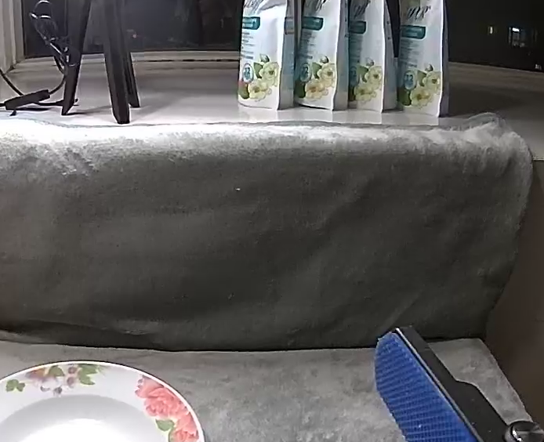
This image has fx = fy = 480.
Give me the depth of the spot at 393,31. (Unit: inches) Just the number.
21.8
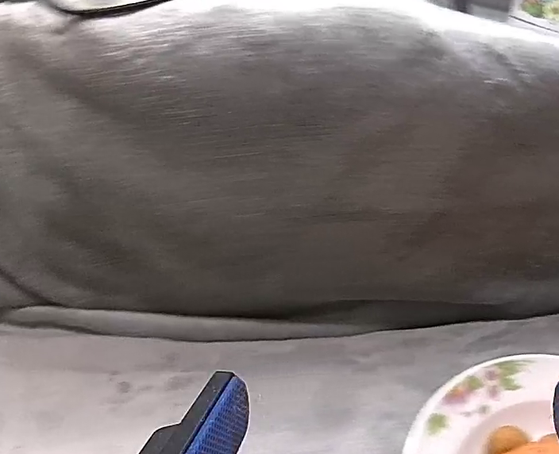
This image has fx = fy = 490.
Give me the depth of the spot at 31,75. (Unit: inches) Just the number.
8.5
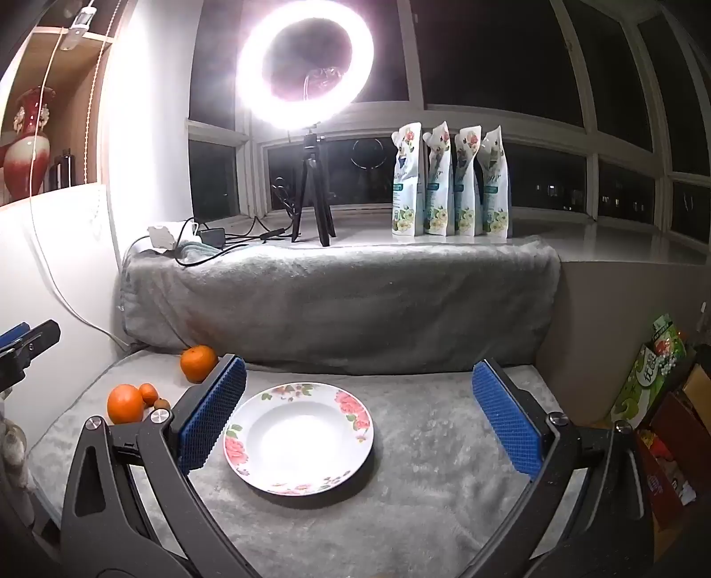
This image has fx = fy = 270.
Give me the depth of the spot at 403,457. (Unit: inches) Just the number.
10.5
